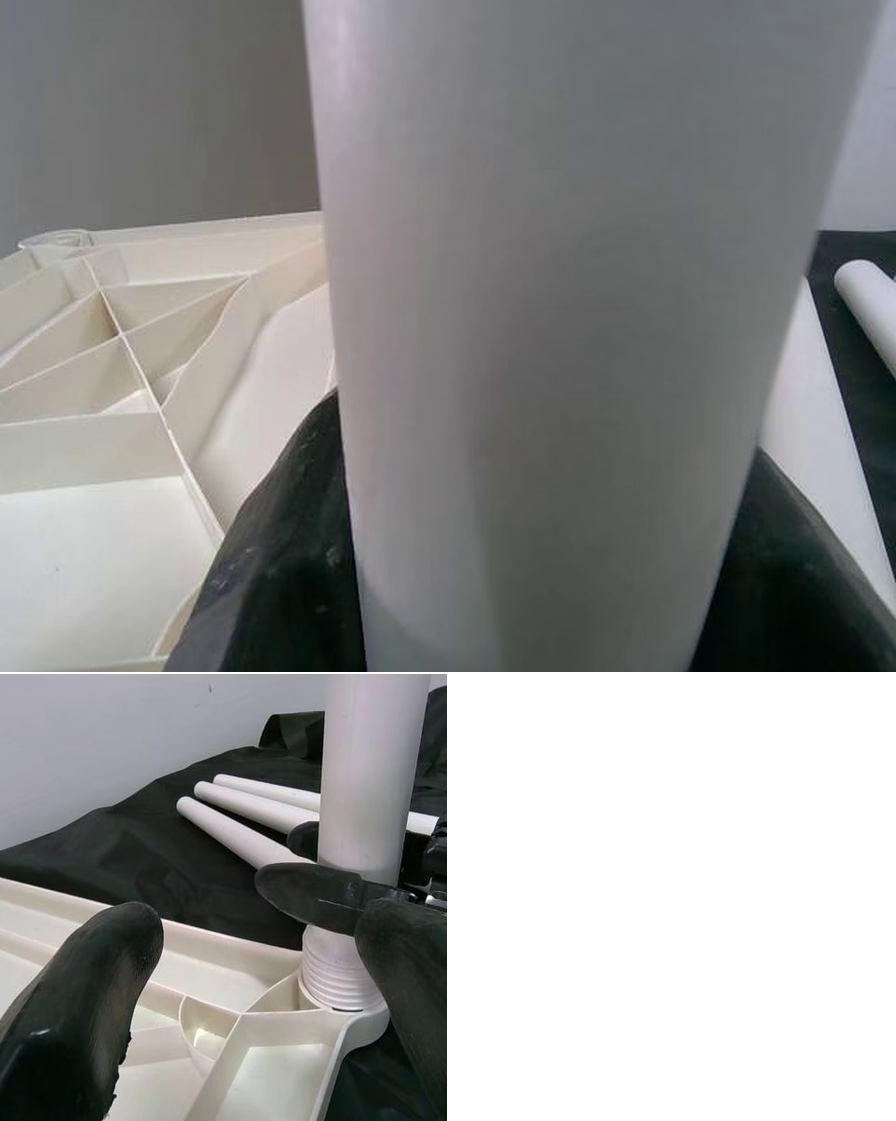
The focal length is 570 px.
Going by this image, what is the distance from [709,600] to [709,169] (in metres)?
0.045

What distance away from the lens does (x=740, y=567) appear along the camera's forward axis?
59mm

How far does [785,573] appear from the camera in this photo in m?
0.057

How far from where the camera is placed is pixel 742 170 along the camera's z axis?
0.046 metres

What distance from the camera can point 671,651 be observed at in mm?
60

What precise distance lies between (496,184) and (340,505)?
3.7 centimetres

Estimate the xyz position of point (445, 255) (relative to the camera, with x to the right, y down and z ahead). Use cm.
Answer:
(0.0, -0.6, 4.8)

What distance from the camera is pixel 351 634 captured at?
6.1 centimetres

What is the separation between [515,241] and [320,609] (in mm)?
42

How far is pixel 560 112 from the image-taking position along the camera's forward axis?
0.139 ft

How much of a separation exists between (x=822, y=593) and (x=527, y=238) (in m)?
0.046

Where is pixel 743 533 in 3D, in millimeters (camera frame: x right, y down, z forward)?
(31, 21, 59)

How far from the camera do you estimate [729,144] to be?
0.044 m

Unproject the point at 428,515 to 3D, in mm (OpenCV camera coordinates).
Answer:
(-2, 17, 53)

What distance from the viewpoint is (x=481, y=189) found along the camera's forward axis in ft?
0.150

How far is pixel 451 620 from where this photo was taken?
0.057 m
